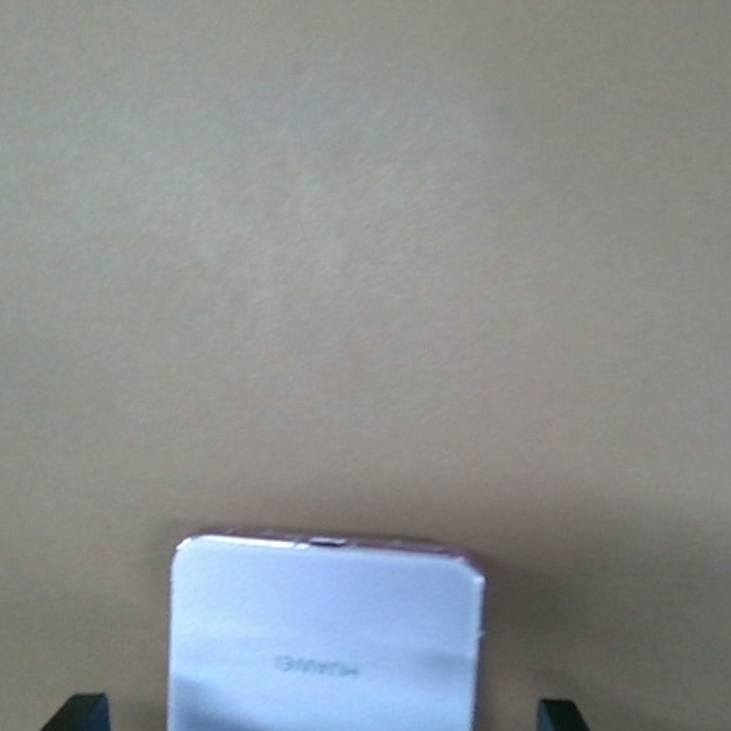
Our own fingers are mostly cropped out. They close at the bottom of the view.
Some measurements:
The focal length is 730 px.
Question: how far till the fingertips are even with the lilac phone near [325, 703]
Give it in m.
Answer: 0.007 meters.

